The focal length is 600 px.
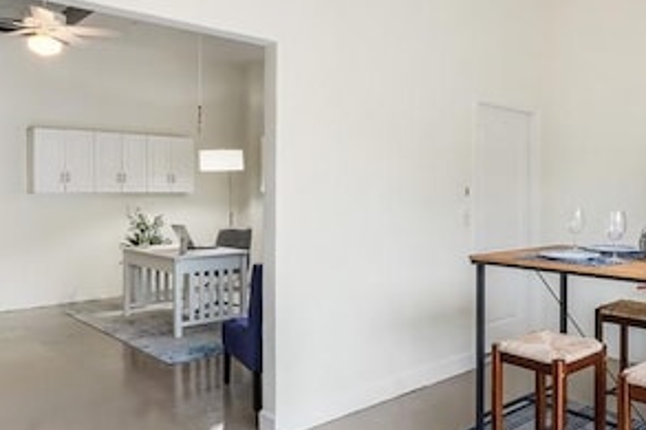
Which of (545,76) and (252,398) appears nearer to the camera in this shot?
(252,398)

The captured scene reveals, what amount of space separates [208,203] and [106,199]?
1.31m

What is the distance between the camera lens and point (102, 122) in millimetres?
8101

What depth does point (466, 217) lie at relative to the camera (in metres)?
4.40

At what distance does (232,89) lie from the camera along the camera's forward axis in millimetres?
9086

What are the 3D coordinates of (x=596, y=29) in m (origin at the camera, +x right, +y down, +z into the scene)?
(2.23, -1.52, 4.47)

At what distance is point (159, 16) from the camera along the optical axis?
3055 millimetres

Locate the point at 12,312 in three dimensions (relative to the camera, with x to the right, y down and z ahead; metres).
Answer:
(-3.27, 1.05, 7.52)

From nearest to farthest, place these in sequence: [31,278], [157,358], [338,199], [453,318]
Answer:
[338,199] → [453,318] → [157,358] → [31,278]

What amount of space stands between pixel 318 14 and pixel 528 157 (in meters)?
2.34

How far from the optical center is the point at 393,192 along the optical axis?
394 cm

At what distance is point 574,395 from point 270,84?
269cm

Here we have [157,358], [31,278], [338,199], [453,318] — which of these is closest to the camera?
[338,199]

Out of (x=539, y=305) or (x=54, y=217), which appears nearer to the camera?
(x=539, y=305)

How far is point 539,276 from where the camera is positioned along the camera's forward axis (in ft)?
15.8

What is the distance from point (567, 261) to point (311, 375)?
1705 mm

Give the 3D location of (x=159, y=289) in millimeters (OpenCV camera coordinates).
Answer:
(-1631, 790, 6925)

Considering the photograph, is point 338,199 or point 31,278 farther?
point 31,278

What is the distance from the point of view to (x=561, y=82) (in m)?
4.77

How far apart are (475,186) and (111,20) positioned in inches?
187

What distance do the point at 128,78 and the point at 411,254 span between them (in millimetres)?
5527

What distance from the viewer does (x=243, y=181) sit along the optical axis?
918 cm

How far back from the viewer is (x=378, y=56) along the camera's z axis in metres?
3.80
